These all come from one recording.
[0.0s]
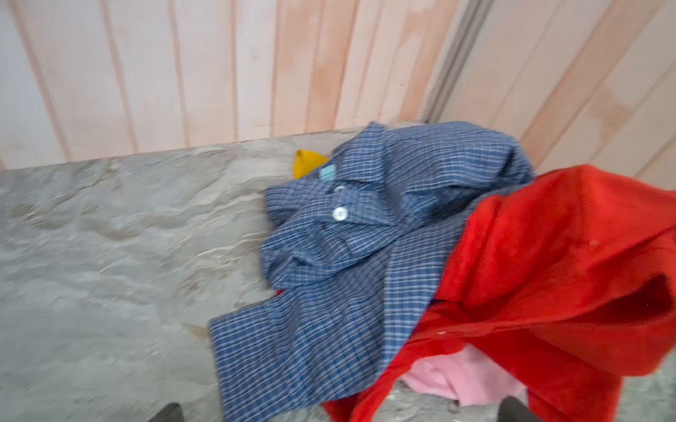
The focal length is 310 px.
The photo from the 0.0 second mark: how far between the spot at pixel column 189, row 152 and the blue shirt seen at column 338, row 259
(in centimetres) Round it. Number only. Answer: 29
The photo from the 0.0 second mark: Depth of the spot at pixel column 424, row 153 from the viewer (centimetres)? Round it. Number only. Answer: 32
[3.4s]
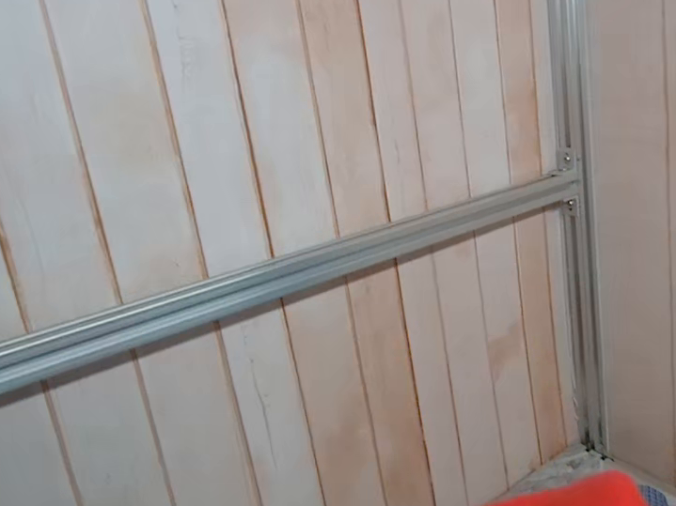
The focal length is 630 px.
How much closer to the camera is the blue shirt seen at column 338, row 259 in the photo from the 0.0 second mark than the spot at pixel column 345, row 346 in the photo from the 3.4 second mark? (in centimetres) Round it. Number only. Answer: 43
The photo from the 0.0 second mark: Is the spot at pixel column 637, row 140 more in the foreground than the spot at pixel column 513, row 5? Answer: Yes
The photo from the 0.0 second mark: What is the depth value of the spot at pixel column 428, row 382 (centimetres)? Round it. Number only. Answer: 28
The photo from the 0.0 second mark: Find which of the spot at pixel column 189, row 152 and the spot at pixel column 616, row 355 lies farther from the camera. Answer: spot at pixel column 189, row 152
